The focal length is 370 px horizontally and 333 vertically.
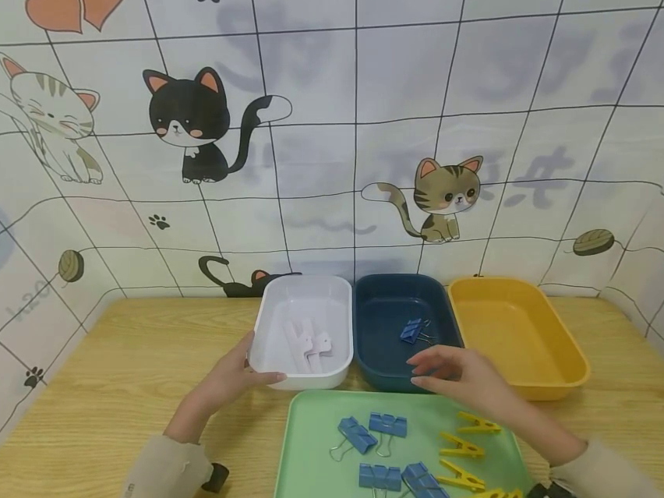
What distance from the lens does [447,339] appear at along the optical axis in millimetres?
610

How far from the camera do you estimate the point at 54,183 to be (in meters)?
0.57

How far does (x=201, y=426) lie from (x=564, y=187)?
64.2 cm

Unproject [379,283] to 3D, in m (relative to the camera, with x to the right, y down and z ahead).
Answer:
(0.091, 0.073, 0.709)

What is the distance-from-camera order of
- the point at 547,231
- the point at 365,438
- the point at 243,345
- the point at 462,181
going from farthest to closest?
the point at 547,231 > the point at 462,181 > the point at 243,345 > the point at 365,438

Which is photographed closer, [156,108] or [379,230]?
[156,108]

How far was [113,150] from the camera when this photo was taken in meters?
0.51

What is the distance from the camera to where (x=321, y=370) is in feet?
1.90

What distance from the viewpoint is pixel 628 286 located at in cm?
65.5

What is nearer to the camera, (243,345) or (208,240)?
(243,345)

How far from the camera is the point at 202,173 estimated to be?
544mm

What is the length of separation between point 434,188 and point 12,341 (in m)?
0.68

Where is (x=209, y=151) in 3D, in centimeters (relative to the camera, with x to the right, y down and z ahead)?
(-17.4, -15.3, 52.6)

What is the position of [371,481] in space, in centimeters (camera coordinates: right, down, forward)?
(4.8, 31.1, 44.0)

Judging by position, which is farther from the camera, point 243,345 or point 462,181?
point 462,181

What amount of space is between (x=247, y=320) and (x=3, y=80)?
0.52 meters

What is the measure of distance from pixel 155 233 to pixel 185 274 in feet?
0.40

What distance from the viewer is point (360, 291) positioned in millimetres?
708

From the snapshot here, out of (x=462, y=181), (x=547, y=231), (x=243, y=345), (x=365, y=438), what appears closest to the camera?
(x=365, y=438)

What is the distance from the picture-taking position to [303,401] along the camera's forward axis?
1.769 feet

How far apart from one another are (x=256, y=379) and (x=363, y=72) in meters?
0.47

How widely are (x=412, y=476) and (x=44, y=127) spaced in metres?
0.69

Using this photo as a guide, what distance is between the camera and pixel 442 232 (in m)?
0.64
